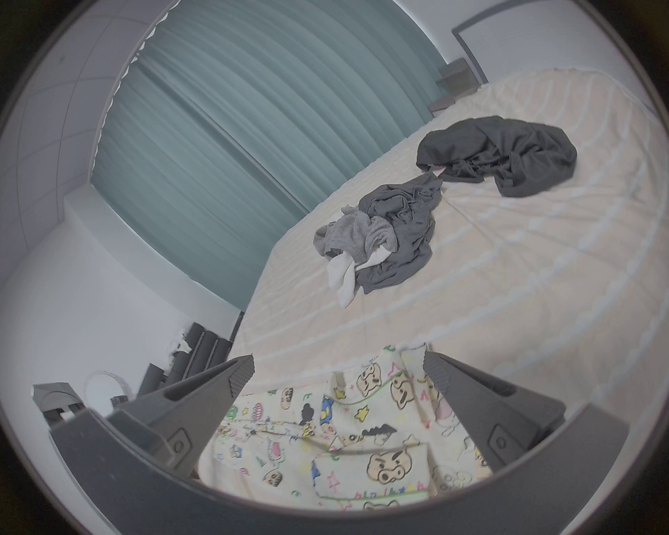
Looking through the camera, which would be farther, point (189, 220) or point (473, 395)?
point (189, 220)

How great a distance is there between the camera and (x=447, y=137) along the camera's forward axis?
1.114 feet

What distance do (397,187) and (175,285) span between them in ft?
7.91

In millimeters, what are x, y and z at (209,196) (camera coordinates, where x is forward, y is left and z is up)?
(1362, 1126, 648)

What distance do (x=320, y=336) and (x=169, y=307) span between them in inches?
84.93

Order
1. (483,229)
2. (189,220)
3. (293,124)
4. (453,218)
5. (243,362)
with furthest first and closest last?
(189,220)
(293,124)
(453,218)
(483,229)
(243,362)

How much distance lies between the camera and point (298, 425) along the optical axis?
0.24 m

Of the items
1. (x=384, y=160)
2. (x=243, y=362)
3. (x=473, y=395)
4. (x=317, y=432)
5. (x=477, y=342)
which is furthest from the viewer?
(x=384, y=160)

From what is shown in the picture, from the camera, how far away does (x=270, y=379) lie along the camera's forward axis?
395 millimetres

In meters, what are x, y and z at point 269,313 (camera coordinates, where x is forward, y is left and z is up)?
(0.653, 0.245, -0.172)

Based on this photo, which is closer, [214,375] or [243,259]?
[214,375]

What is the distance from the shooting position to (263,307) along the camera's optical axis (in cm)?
73.6

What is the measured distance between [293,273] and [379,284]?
45.4cm

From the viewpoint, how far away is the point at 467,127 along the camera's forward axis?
0.28 metres

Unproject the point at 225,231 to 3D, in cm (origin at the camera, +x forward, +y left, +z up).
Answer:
(158.6, 106.0, 35.5)

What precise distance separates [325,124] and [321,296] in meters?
1.27

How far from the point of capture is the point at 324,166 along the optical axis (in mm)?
1283

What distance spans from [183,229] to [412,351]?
7.135 feet

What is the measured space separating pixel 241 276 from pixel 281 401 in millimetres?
1892

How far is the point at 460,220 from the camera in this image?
0.971ft

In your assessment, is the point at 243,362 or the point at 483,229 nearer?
the point at 243,362

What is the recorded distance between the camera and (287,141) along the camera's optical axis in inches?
45.41

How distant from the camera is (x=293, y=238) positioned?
1102mm
